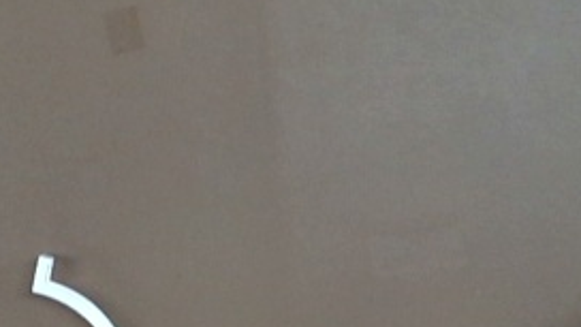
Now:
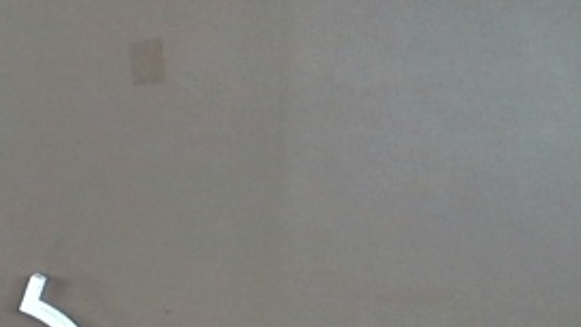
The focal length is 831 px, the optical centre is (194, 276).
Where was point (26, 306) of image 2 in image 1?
[38, 288]
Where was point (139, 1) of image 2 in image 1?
out of view
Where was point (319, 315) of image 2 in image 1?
[328, 257]
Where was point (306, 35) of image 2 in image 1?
out of view
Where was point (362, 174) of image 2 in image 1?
[351, 111]
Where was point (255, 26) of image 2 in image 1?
out of view
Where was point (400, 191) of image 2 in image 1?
[391, 122]
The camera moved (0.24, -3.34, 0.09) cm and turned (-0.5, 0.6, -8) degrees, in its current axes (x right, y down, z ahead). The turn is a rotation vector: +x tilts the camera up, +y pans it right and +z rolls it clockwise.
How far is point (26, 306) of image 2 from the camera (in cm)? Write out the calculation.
Match in image 1: (38, 288)
Lens distortion: small
Corrected for the turn = (38, 288) rotated by (0.5, -0.6, 8) degrees = (29, 258)
Parallax in y = 258 - 306 = -48 px
Pixels from centre = 258 - 276 = -18 px
Depth = (focal length * move down - pixels from centre * move ahead) / parallax = (831 * (-3.34) - (-18) * 0.09) / (-48) = (-2775.54 - (-1.62)) / (-48) = -2773.92 / (-48) = 57.8 cm
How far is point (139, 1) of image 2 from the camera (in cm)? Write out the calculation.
Match in image 1: out of view, so can't triangulate
Depth: about 56.6 cm
